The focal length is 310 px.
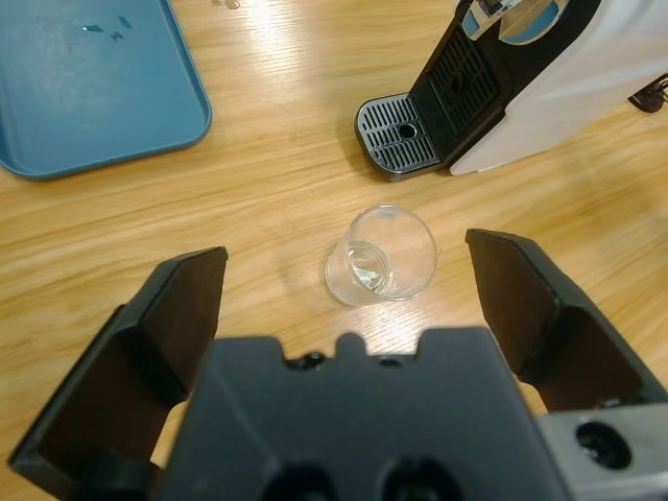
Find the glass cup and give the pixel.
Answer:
[381,254]

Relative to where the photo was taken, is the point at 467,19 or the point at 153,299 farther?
the point at 467,19

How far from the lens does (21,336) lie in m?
0.22

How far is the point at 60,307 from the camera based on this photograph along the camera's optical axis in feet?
0.75

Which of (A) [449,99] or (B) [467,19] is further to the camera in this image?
(A) [449,99]

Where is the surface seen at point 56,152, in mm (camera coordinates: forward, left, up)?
(248, 233, 96)

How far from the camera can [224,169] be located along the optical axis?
0.935 feet

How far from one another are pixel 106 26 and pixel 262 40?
0.473 ft

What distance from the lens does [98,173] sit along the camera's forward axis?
0.26m

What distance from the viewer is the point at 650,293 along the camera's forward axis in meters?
0.40

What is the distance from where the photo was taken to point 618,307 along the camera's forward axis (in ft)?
1.24

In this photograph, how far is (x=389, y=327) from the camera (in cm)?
29.5

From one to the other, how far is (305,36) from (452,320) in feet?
1.13

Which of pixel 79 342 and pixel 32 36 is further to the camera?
pixel 32 36

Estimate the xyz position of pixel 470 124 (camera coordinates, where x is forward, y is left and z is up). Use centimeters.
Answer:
(27.5, -11.5, 13.0)

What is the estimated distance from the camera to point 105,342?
0.07 m

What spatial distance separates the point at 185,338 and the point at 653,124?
72.6cm

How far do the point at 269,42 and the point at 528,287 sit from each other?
1.205ft
